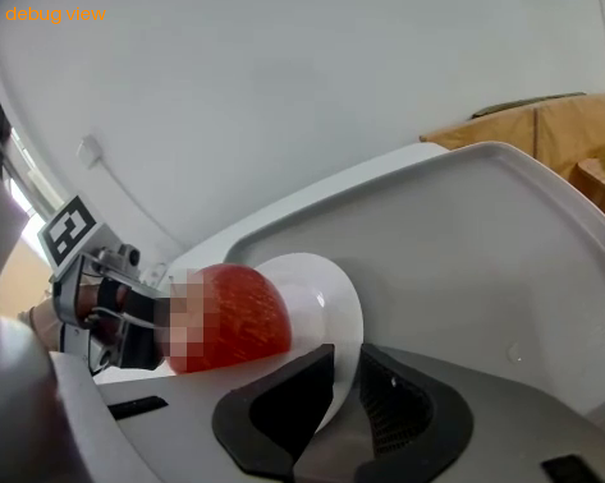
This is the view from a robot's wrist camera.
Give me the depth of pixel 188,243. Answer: 725 mm
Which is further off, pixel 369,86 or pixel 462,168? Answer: pixel 369,86
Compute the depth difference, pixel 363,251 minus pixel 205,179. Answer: -378 mm
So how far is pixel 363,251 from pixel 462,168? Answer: 153 mm
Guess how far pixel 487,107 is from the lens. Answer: 322 mm
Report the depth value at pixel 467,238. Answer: 119 mm
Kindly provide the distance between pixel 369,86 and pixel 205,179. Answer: 498 mm
